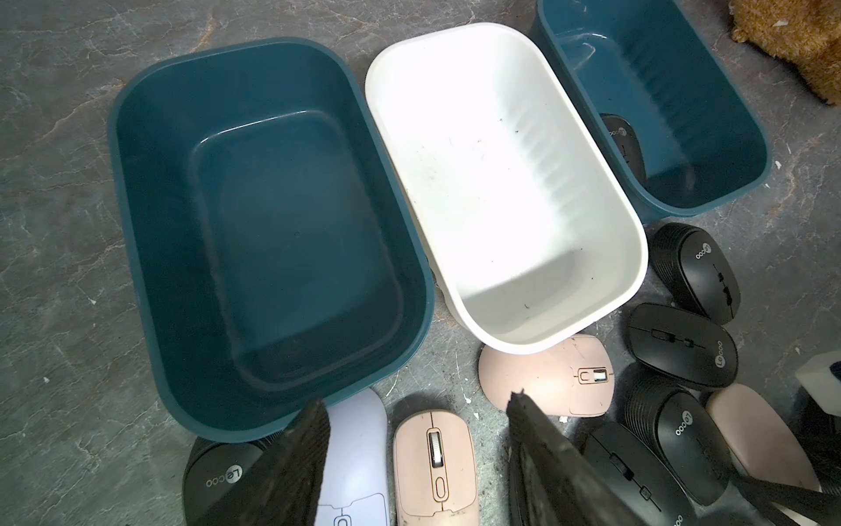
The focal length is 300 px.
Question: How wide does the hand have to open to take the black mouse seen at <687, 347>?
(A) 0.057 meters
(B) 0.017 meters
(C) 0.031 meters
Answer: A

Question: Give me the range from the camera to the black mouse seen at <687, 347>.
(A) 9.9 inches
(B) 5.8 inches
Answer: A

